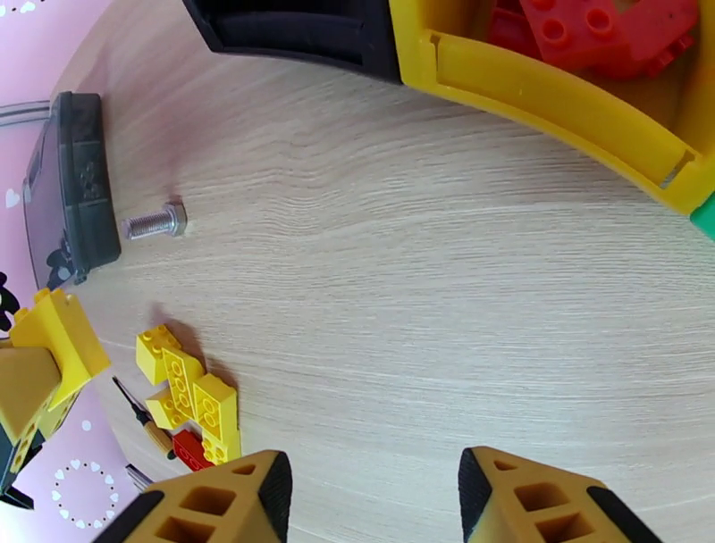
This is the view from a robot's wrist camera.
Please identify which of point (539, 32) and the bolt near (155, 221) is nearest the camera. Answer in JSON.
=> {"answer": "point (539, 32)"}
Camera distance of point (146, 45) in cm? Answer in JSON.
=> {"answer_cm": 23.8}
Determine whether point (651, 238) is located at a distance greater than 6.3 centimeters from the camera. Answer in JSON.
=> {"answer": true}
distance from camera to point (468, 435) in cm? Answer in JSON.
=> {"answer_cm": 19.0}
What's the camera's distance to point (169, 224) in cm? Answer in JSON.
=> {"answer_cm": 24.3}
